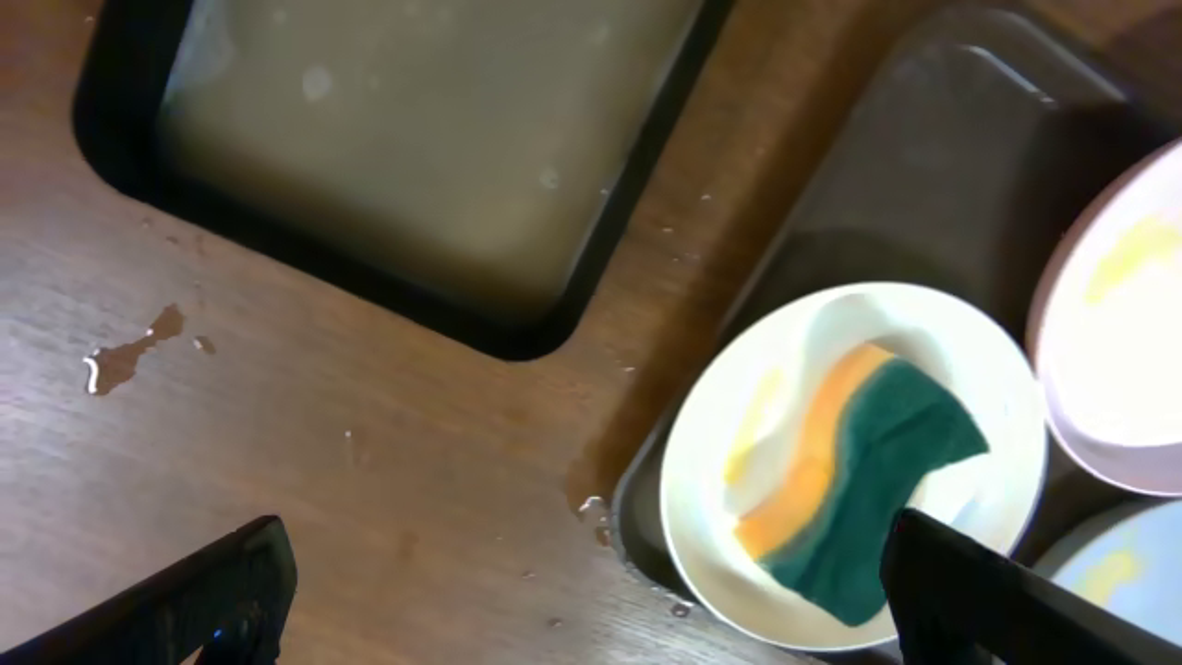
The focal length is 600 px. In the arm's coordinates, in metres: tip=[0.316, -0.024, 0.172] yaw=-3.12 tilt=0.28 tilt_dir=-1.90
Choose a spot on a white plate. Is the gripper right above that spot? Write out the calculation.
White plate: at (905, 316)
Spot straight below the gripper: (552, 330)
Offset right in the picture ≈ 0.163 m
Offset up in the picture ≈ 0.007 m
Picture right, in the arm's axes = (cos(yaw), sin(yaw)) = (cos(-3.12), sin(-3.12)) = (-1.000, -0.022)
Picture up, in the arm's axes = (-sin(yaw), cos(yaw)) = (0.022, -1.000)
Move = offset right × picture right + offset up × picture up = 0.163 × (-1.000, -0.022) + 0.007 × (0.022, -1.000) = (-0.163, -0.011) m
Target = tip + move = (0.316, -0.024) + (-0.163, -0.011) = (0.153, -0.035) m
Distance to move = √((-0.163)² + (-0.011)²) = 0.163 m
Lined up (within 0.02 m)? 0.163 ≥ 0.02, so no
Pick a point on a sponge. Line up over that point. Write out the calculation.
Sponge: at (889, 427)
Spot straight below the gripper: (552, 330)
Offset right in the picture ≈ 0.145 m
Offset up in the picture ≈ -0.037 m
Picture right, in the arm's axes = (cos(yaw), sin(yaw)) = (cos(-3.12), sin(-3.12)) = (-1.000, -0.022)
Picture up, in the arm's axes = (-sin(yaw), cos(yaw)) = (0.022, -1.000)
Move = offset right × picture right + offset up × picture up = 0.145 × (-1.000, -0.022) + (-0.037) × (0.022, -1.000) = (-0.146, 0.034) m
Target = tip + move = (0.316, -0.024) + (-0.146, 0.034) = (0.170, 0.010) m
Distance to move = √((-0.146)² + 0.034²) = 0.150 m
Already lined up (within 0.02 m)? 0.150 ≥ 0.02, so no
